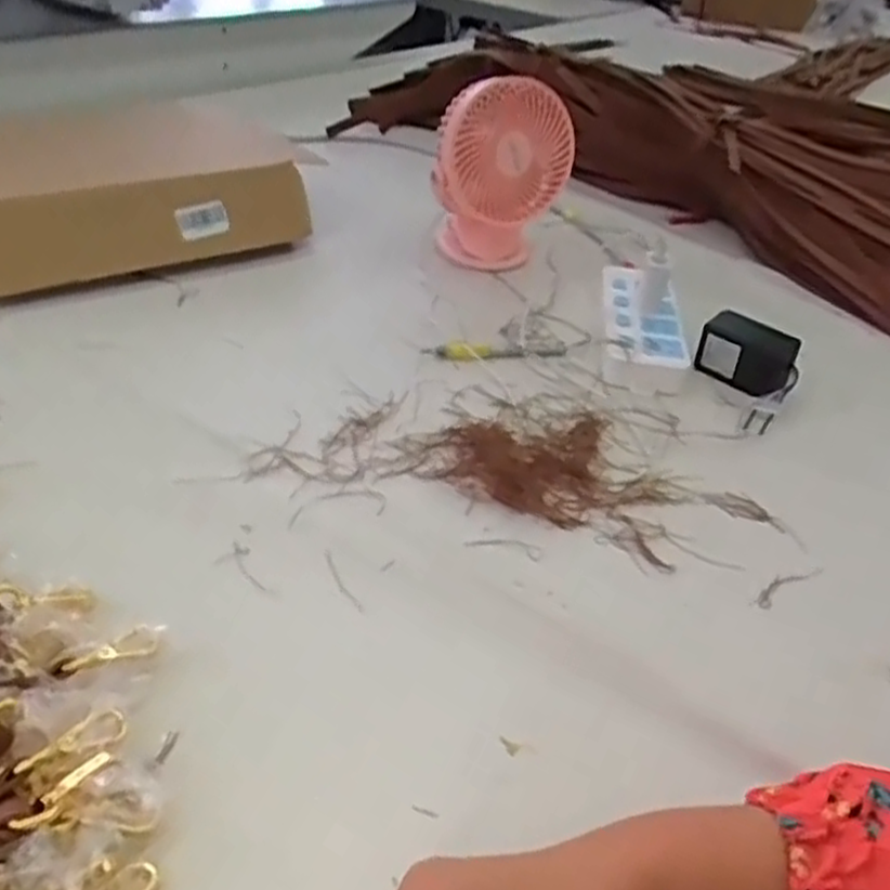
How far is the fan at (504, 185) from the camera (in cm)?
85.4
